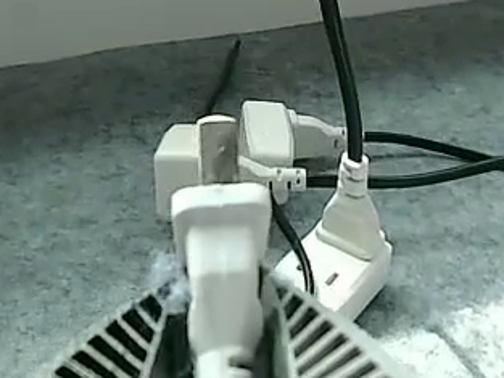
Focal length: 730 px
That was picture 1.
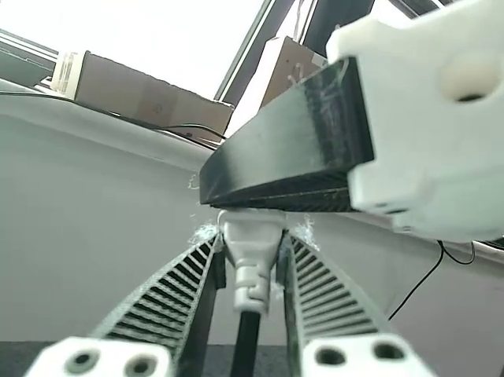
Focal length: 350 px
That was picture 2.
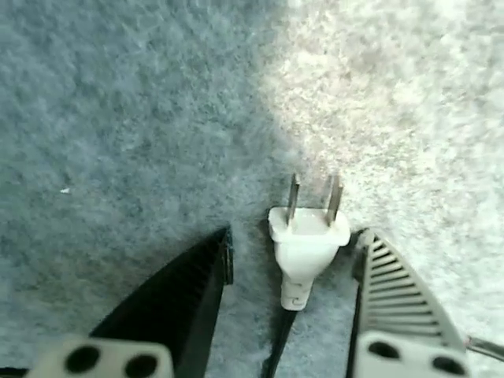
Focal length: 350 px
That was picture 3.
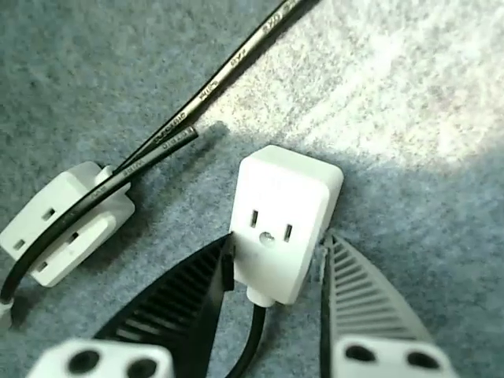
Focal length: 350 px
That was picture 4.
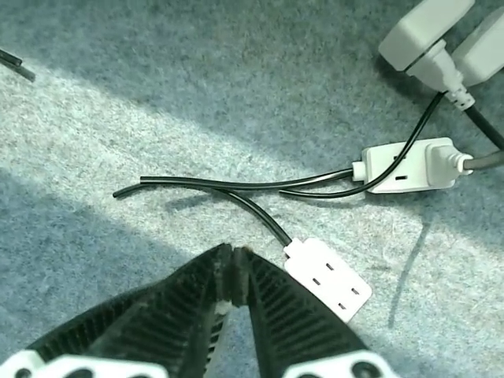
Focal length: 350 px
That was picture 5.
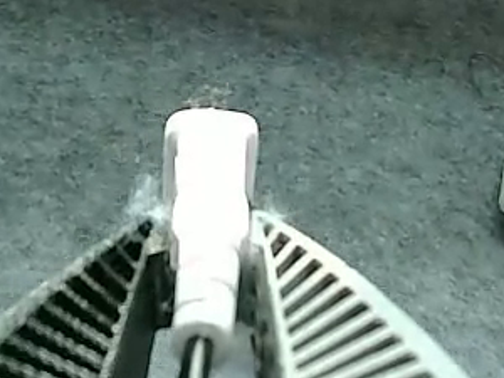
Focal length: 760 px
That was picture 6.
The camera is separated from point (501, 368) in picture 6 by 9.0 inches.
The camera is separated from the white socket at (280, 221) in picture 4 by 4.7 inches.
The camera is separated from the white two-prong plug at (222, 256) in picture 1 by 4.8 inches.
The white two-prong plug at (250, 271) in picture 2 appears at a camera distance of 4.7 inches.
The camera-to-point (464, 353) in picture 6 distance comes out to 9.0 inches.
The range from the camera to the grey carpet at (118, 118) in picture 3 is 3.9 inches.
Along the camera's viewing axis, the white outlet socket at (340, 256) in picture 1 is 10.3 inches out.
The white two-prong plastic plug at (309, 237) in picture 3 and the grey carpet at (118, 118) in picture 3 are 2.5 inches apart.
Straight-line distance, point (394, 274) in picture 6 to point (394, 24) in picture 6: 5.6 inches.
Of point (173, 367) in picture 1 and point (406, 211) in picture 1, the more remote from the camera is point (406, 211) in picture 1.
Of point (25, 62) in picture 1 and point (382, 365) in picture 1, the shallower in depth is point (382, 365) in picture 1.
